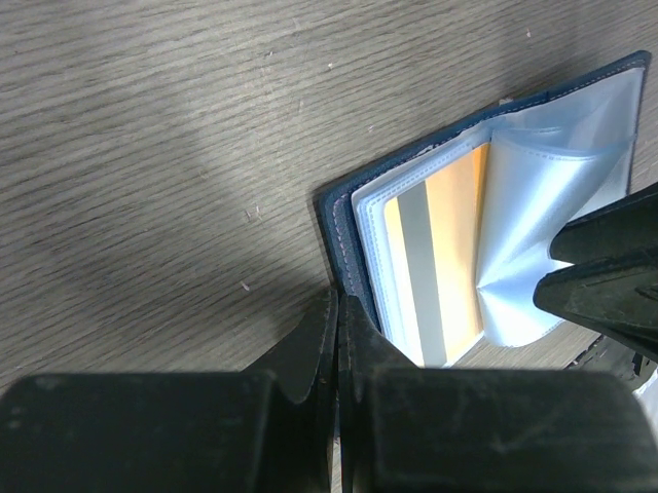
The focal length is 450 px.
Of pixel (284,137) and pixel (537,125), is the latter farther from the camera?
Answer: Yes
Any idea how far pixel (537,125) is from pixel (395,282)?
Answer: About 8.1 centimetres
What's the camera's distance to pixel (352,203)?
Answer: About 13.8 centimetres
distance camera pixel (643,203)
Answer: About 16.3 centimetres
How far into the scene is pixel (395,282), counting from the camera?
Answer: About 15.6 centimetres
